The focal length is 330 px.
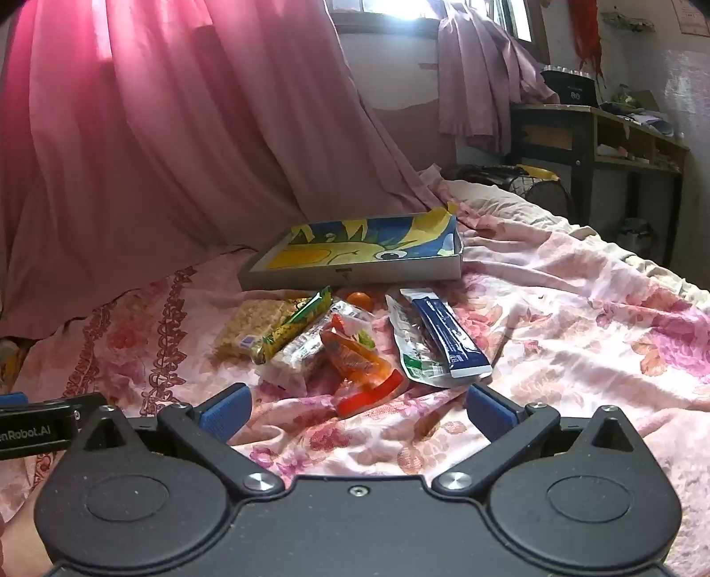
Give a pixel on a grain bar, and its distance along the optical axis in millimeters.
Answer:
(249, 326), 422 millimeters

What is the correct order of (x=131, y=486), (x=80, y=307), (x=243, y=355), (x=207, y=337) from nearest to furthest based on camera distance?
(x=131, y=486), (x=243, y=355), (x=207, y=337), (x=80, y=307)

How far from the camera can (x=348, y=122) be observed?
740 mm

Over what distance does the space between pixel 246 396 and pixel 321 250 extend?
1.819 feet

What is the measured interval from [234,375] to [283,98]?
67.4cm

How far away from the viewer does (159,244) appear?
0.699 metres

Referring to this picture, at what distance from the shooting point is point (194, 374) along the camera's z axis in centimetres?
37.8

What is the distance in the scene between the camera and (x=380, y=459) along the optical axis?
0.854ft

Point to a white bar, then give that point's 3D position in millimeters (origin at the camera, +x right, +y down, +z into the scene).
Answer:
[302, 353], at (-60, 50, 351)

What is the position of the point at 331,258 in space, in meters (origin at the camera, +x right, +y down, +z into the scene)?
(-0.050, -0.090, 0.612)

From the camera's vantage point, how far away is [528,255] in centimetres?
52.3

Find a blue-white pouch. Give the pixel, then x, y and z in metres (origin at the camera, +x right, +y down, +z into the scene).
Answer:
(439, 337), at (0.087, 0.033, 0.349)

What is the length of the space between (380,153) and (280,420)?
68.8 cm

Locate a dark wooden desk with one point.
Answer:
(599, 133)

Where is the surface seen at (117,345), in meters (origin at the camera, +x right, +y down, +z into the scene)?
(-0.394, 0.063, 0.438)

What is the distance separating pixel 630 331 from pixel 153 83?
3.218 feet

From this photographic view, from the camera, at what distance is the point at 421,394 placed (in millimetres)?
319

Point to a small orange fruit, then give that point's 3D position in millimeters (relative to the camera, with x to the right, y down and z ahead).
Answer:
(360,300), at (2, -9, 448)

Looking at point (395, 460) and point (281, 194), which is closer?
point (395, 460)

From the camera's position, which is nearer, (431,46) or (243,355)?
(243,355)

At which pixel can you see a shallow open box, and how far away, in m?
[355, 273], 0.486 m

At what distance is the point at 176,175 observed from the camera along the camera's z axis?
0.634 metres

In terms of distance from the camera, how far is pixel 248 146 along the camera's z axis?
2.386 feet
